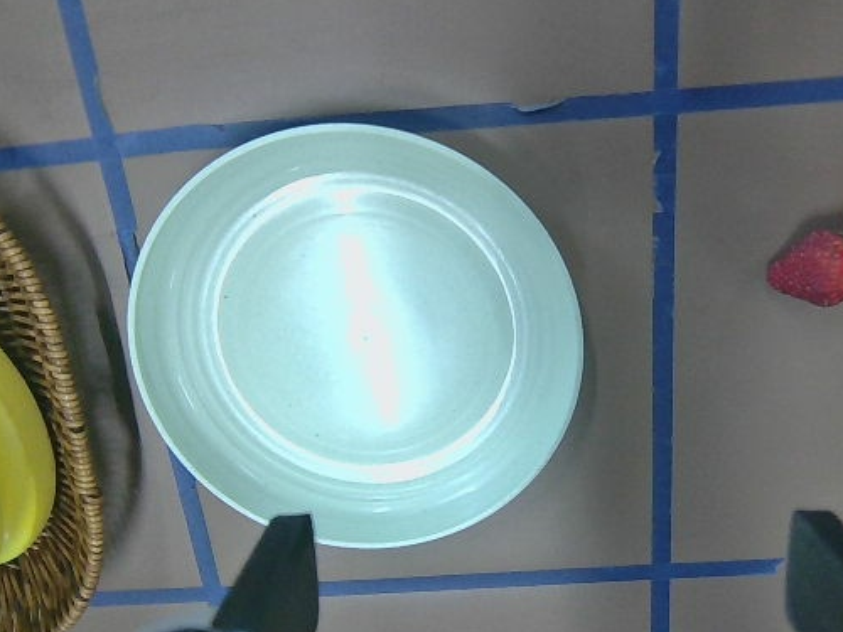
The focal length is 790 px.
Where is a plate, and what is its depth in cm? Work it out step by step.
Location: (354, 321)
Edge pixels: (138, 262), (573, 407)
Apparent size = √((573 - 138)² + (407 - 262)²) = 459 px
Physical size ≈ 19.5 cm
Depth = focal length × physical size / apparent size = 790 × 19.5 / 459 = 33.6 cm
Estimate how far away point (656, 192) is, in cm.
33.9
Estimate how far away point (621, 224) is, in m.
0.344
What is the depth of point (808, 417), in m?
0.377
